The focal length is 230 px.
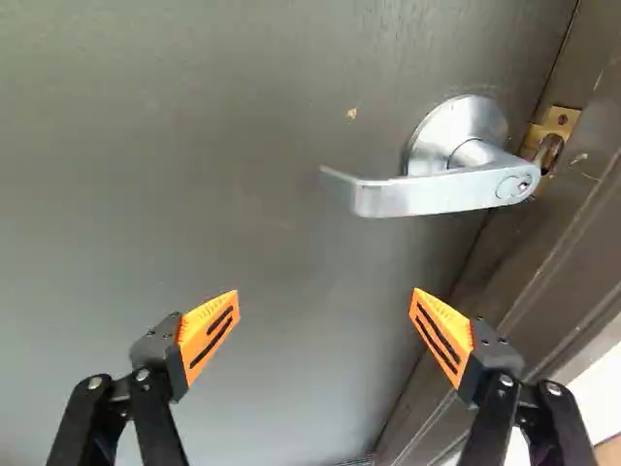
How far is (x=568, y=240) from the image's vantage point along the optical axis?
0.570ft

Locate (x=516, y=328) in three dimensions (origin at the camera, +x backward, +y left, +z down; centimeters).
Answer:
(-22.1, -19.2, 8.2)

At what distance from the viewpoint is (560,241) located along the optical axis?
0.179m

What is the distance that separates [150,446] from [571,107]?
31.1 centimetres

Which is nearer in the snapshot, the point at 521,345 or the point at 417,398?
the point at 521,345

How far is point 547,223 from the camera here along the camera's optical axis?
0.612ft

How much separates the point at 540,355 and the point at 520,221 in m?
0.121

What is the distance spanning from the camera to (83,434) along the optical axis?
79 mm

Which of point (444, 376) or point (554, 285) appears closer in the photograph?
point (554, 285)

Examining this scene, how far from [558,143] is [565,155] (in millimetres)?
12

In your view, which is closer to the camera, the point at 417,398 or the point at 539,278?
the point at 539,278

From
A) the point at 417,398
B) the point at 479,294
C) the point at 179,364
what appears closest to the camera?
the point at 179,364

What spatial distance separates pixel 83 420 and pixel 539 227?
0.308m

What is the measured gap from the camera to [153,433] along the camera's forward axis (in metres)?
0.082

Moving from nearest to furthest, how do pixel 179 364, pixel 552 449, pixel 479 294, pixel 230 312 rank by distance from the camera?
pixel 552 449
pixel 179 364
pixel 230 312
pixel 479 294

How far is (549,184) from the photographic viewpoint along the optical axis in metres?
0.182

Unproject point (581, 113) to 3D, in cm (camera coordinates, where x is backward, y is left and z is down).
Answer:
(-15.7, -18.7, -9.3)

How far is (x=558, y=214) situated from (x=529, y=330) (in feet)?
0.356

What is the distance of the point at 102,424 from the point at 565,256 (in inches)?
11.93

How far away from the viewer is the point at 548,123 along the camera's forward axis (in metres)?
0.182

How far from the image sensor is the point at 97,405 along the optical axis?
0.090 m

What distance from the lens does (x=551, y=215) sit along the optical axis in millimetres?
183

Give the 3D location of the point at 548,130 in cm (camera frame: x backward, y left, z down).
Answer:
(-18.3, -18.7, -9.2)
